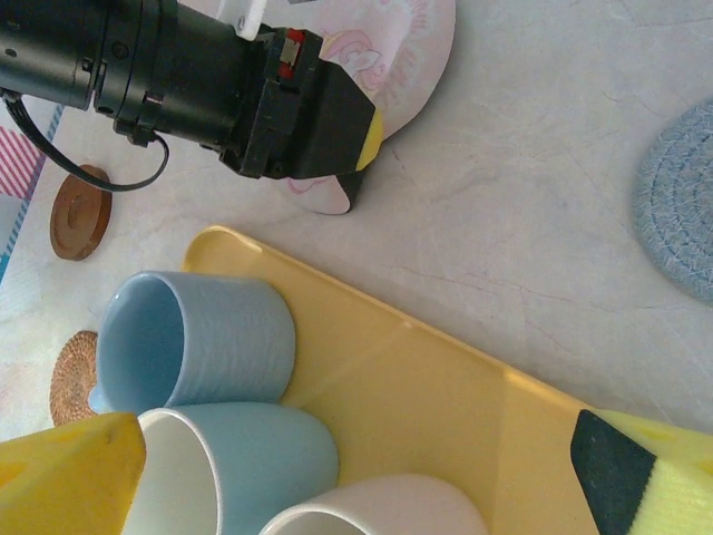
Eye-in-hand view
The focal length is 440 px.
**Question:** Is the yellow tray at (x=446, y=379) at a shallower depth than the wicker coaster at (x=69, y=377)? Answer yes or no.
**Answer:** Yes.

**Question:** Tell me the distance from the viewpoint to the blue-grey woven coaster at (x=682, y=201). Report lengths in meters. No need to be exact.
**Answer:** Maybe 0.19 m.

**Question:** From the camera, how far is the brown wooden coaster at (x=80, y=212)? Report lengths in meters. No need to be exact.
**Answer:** Its depth is about 0.48 m.

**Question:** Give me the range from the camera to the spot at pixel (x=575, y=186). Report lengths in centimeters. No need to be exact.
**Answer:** 22 cm, roughly.

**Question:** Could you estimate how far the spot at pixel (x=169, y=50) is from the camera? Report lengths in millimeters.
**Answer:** I'd estimate 176 mm.

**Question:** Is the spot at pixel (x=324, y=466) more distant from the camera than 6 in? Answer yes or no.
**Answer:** Yes.

